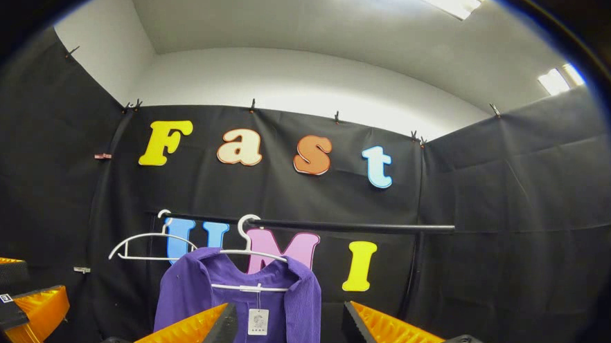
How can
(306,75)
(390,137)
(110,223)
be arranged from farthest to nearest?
(306,75), (390,137), (110,223)

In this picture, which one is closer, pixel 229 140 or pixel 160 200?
pixel 160 200

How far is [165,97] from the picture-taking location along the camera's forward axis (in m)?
1.429

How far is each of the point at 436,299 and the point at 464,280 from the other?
192mm

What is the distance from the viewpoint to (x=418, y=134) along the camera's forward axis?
1497 millimetres

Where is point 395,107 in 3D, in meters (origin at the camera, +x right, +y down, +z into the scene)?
(0.834, -0.708, 1.883)

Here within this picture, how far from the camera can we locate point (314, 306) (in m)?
0.438

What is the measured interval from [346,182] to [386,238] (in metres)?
0.395

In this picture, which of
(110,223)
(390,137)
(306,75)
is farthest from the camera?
(306,75)

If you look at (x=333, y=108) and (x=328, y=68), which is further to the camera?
(x=328, y=68)

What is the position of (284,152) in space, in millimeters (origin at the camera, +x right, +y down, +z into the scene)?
(-109, -115, 1156)

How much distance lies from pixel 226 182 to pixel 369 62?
2.298 m

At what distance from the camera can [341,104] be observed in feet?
5.545

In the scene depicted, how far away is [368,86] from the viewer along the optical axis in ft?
6.354

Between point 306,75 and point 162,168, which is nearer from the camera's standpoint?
point 162,168

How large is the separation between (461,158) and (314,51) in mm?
1983

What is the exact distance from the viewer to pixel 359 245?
1009 mm

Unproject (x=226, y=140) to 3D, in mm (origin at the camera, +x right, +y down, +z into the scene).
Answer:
(-411, -196, 1108)

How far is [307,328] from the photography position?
396 mm

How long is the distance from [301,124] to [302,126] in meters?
0.022

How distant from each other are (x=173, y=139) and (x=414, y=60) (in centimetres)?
261.8

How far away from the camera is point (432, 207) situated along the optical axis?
1138 mm

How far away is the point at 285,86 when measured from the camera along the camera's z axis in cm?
171.4
